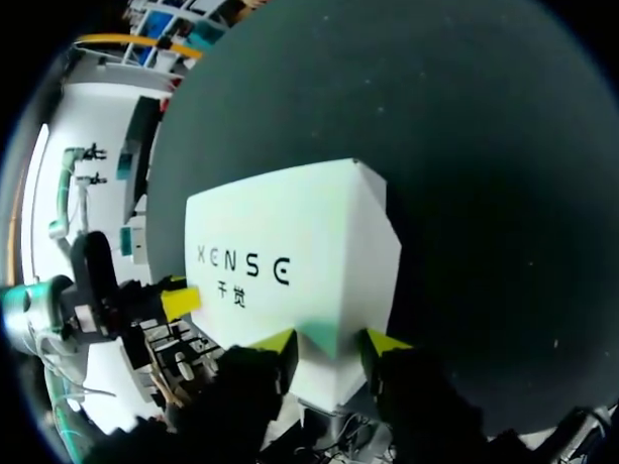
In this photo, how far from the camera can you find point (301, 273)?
0.345 ft

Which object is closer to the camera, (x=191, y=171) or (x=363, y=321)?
(x=363, y=321)

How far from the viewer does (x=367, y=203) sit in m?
0.098

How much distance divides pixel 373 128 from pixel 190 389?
2947mm

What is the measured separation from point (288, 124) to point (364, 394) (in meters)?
0.240

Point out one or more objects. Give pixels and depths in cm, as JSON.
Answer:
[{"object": "box", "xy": [291, 222], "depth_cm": 11.0}]

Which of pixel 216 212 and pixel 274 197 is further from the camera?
pixel 216 212

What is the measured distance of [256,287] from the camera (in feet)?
0.412

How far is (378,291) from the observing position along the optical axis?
0.108m

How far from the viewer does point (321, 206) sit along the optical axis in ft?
0.327

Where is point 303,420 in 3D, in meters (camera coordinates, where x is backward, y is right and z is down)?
(-0.730, -0.053, 0.914)

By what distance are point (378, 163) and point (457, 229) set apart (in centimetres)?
6.4

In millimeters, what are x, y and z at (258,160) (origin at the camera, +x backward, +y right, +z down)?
(-195, -51, -70)

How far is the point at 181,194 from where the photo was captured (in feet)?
1.064

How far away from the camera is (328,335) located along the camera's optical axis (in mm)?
96

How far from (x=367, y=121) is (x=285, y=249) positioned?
0.341ft

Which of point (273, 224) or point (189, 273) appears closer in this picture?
point (273, 224)

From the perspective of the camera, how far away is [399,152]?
0.388ft
